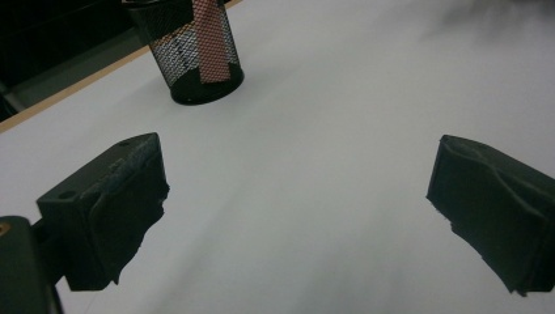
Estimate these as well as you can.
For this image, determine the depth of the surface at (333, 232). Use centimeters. about 15.5cm
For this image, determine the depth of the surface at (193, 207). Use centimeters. about 18.7cm
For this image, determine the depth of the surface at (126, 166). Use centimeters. about 7.5cm
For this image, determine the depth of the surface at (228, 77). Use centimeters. about 29.1cm
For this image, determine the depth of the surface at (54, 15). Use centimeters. about 143.8cm
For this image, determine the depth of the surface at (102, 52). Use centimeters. about 163.9cm
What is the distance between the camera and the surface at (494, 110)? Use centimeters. about 20.3cm
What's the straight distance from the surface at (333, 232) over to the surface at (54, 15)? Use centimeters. about 189.5cm
